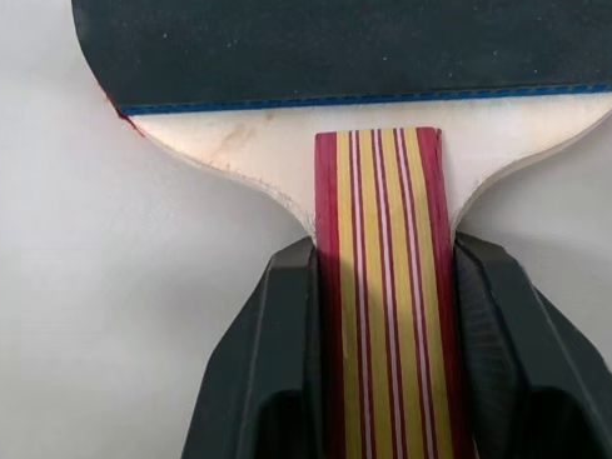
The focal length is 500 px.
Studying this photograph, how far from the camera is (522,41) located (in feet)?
0.32

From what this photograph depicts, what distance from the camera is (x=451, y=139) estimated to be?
0.10 m

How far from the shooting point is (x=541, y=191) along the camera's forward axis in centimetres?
11.3

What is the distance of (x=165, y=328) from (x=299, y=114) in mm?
55

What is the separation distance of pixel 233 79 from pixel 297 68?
0.01m

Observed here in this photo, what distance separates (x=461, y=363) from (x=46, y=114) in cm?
11.4

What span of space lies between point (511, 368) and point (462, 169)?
4.4 centimetres

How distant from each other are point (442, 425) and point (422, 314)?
0.02 metres

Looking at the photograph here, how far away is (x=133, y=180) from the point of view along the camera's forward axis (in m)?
0.12

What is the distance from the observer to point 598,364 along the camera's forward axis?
6.1 centimetres

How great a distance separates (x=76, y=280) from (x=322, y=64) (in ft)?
0.24

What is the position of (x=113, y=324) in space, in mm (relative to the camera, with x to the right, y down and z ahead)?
(-43, 21, 114)

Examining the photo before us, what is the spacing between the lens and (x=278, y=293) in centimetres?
7.4

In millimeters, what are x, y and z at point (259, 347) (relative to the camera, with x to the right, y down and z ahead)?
(-6, 15, 65)

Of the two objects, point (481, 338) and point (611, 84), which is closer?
point (481, 338)

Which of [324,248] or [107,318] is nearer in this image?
[324,248]

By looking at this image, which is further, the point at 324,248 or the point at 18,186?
the point at 18,186

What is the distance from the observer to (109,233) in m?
0.12

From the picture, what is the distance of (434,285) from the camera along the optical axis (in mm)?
81

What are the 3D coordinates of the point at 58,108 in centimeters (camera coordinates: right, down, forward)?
(-6.2, -3.1, 12.7)

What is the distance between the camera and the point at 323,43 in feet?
0.34
